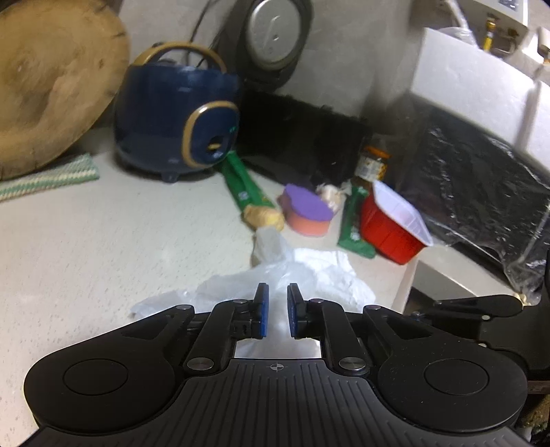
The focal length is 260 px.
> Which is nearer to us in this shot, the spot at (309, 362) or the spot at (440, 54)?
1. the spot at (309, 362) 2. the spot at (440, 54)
1
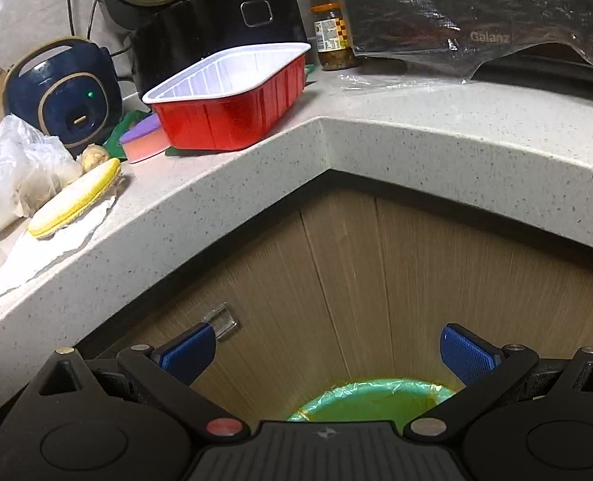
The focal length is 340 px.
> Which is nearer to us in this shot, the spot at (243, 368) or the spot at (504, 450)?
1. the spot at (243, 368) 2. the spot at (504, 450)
2
